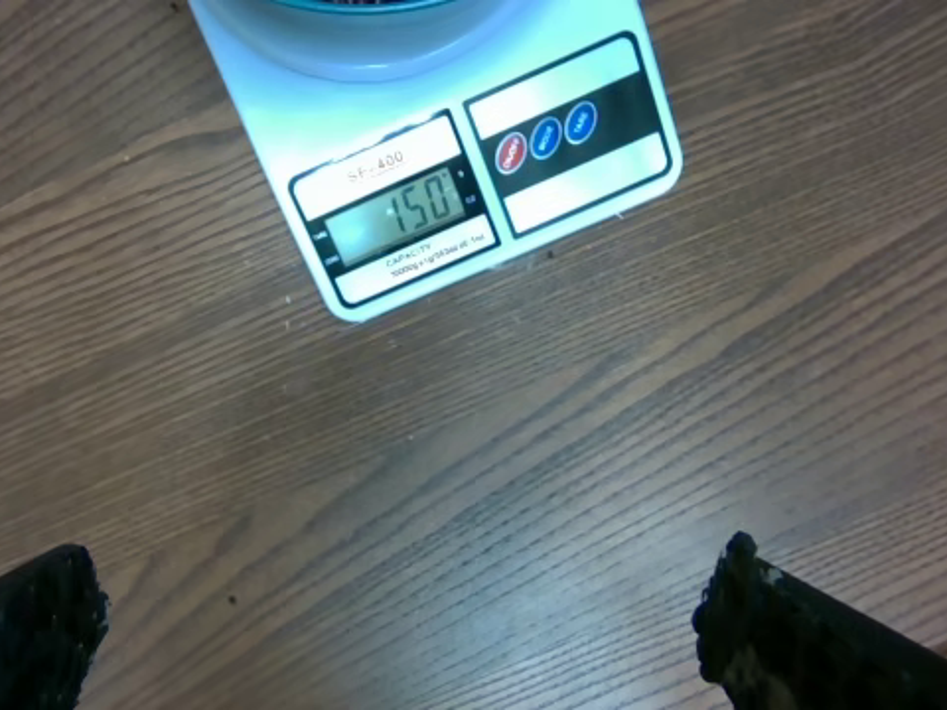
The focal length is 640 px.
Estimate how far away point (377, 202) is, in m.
0.25
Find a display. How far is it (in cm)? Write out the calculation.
Position in the image: (419, 206)
Endpoints: (335, 243), (456, 190)
Apparent size = sqrt((456 - 335)^2 + (243 - 190)^2) = 132 px
Physical size ≈ 5.2 cm
Depth = focal length * physical size / apparent size = 640 * 5.2 / 132 = 25.2 cm
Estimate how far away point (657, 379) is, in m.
0.28
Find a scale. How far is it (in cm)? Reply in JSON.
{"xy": [458, 121], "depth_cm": 24.4}
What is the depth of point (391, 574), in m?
0.30
